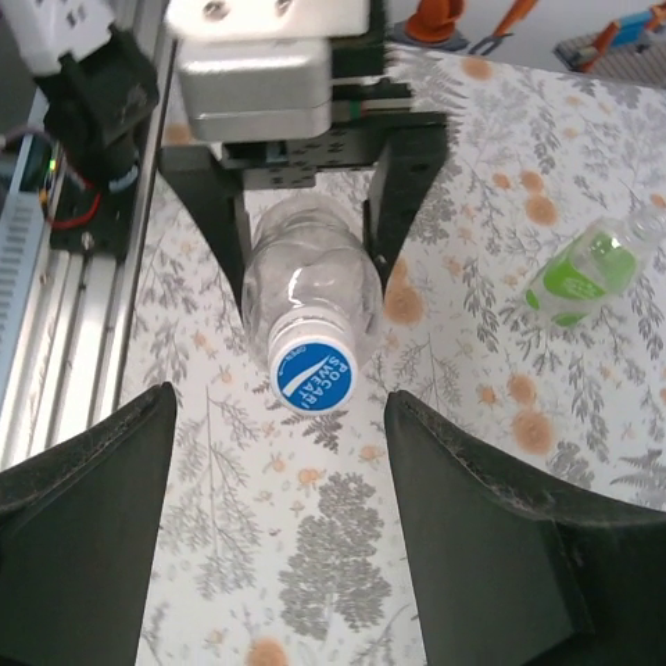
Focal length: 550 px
A vertical partition drawn in the image halfway between the green-tinted plastic bottle at x=602, y=262 and the white cap at x=312, y=361 splits the picture in two. Which part holds the green-tinted plastic bottle at x=602, y=262: left or right? right
If this photo were flipped top-to-bottom, which side of the white cap at x=312, y=361 would the green-tinted plastic bottle at x=602, y=262 be on: left or right? right
If the white cap at x=312, y=361 and the green-tinted plastic bottle at x=602, y=262 were slid sideways until both sat on one line of sight from the camera, which would block the view of the other, the green-tinted plastic bottle at x=602, y=262 or the white cap at x=312, y=361? the white cap
